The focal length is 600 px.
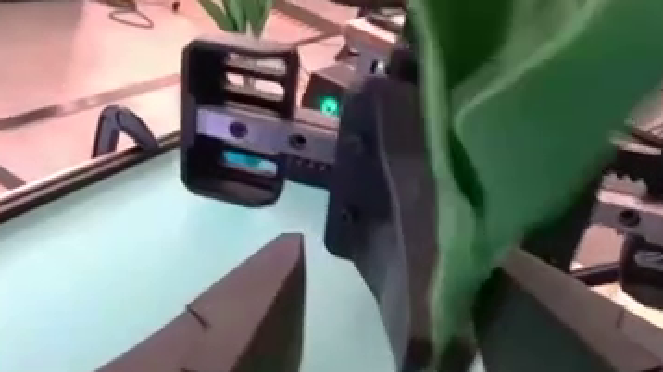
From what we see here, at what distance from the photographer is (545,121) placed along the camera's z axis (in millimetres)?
71

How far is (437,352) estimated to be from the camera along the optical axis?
0.115 metres

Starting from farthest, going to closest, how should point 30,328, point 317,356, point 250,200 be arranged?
point 317,356 > point 30,328 > point 250,200

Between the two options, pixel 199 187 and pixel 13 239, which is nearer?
pixel 199 187

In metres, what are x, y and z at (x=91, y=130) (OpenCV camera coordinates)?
(-0.993, -0.232, 2.486)

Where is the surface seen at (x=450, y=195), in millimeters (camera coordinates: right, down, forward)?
(17, 1, 86)

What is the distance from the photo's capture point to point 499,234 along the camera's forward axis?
8.6cm

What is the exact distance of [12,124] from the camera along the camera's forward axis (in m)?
2.321

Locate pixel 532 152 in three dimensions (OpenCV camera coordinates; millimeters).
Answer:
(25, -4, 75)

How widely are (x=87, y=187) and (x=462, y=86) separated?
681 millimetres

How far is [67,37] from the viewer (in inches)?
125.42

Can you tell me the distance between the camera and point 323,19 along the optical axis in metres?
5.060

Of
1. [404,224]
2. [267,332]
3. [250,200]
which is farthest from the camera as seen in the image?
[250,200]

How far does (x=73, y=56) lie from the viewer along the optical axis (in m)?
3.014

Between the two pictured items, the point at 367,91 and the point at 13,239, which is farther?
the point at 13,239

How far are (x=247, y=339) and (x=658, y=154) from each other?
15.3 centimetres

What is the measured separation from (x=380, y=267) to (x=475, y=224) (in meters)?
0.062

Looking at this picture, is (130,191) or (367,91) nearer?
(367,91)

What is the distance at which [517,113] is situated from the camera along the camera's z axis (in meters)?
0.071

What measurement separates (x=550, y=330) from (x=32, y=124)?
8.529 feet

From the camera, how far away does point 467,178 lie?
0.082 meters

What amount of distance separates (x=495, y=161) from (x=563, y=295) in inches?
0.83
